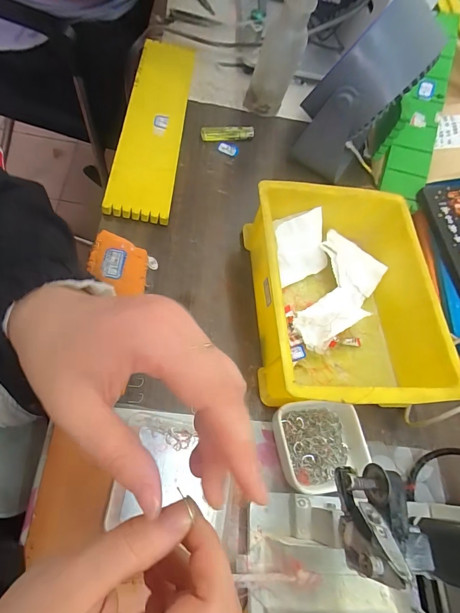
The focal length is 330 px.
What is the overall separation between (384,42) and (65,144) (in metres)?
1.25

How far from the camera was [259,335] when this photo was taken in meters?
0.38

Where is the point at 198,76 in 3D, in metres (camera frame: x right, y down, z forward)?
(-0.060, -0.378, 0.592)

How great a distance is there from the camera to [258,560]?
25.9cm

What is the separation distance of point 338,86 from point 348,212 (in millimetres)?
147

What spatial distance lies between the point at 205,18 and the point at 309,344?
65.7 centimetres

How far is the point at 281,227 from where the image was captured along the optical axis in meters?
0.40

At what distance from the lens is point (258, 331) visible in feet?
1.24

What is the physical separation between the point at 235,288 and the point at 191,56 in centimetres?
42.7

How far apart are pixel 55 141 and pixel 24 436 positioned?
4.429 ft

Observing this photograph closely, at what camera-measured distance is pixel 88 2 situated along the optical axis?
0.69 m

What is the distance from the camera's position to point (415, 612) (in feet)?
0.84

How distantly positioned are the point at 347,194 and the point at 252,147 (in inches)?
7.75

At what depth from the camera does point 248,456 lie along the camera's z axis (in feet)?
0.41

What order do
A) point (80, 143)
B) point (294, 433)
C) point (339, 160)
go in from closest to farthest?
point (294, 433)
point (339, 160)
point (80, 143)

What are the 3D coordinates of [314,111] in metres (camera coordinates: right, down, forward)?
(0.103, -0.252, 0.487)

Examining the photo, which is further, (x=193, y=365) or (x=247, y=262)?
(x=247, y=262)

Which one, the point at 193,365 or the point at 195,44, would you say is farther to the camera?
the point at 195,44

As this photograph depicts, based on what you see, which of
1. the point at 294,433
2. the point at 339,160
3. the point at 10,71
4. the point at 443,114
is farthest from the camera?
the point at 10,71

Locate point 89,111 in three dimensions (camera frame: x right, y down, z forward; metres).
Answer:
(-0.320, -0.431, 0.749)

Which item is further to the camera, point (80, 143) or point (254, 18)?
point (80, 143)

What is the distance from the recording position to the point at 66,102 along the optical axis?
739 millimetres

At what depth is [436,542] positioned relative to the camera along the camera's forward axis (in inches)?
9.77
